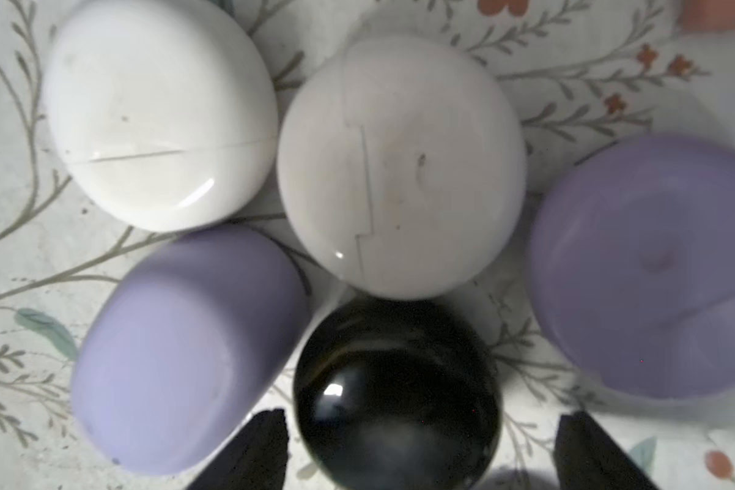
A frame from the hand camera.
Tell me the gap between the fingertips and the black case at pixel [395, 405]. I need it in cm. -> ~1.4 cm
